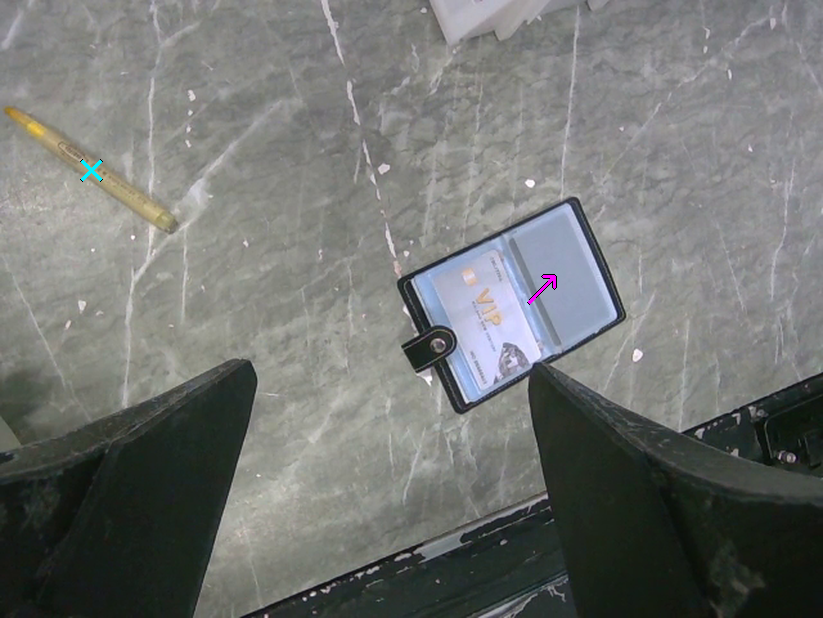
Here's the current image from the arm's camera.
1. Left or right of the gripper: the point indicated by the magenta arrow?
Right
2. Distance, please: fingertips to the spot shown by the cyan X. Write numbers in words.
Two hundred fifty-five millimetres
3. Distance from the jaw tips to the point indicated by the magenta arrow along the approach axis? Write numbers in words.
One hundred seventy-eight millimetres
